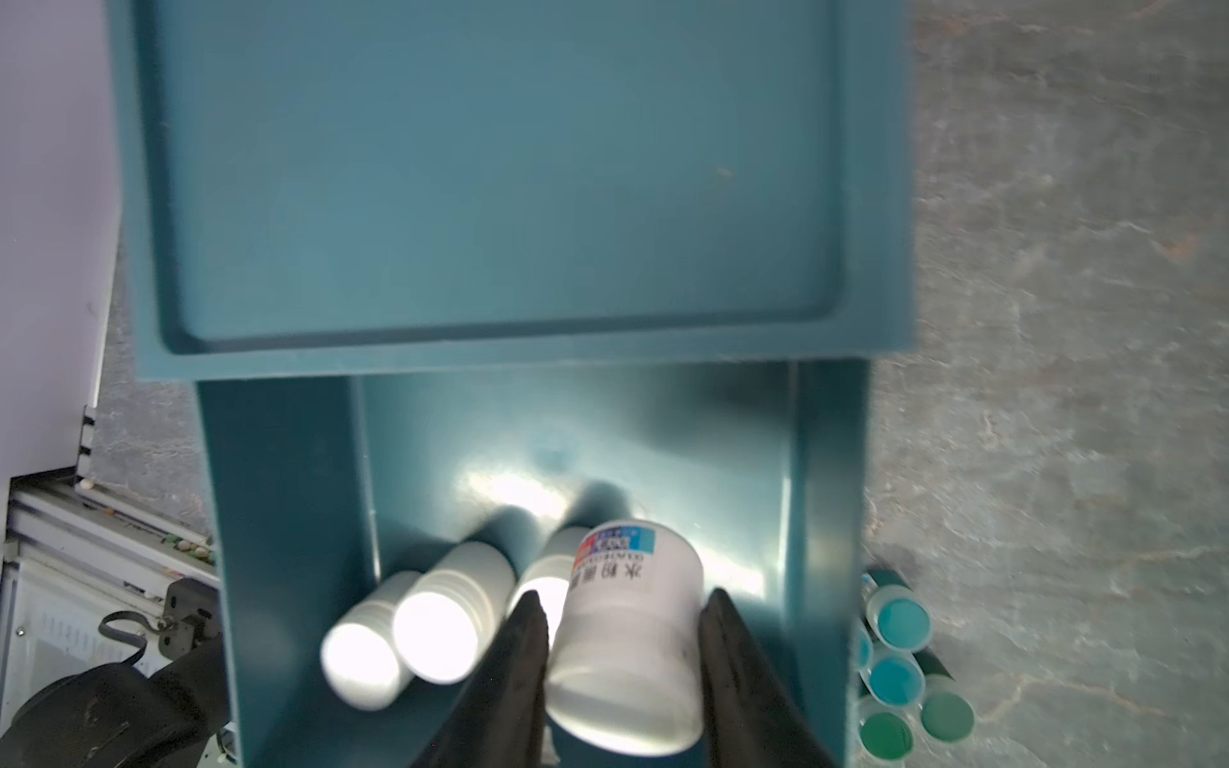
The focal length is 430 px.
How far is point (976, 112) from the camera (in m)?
0.270
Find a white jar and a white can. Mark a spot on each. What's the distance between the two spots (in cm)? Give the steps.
White jar: at (634, 644), depth ≈ 7.6 cm
White can: at (369, 676), depth ≈ 15.8 cm
Gap across the image ≈ 11.1 cm
Depth gap = 15.8 - 7.6 = 8.2 cm
Total distance = sqrt(gap across the image^2 + depth gap^2) = sqrt(11.1^2 + 8.2^2) = 13.8 cm
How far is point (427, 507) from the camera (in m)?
0.182
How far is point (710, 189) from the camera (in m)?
0.085
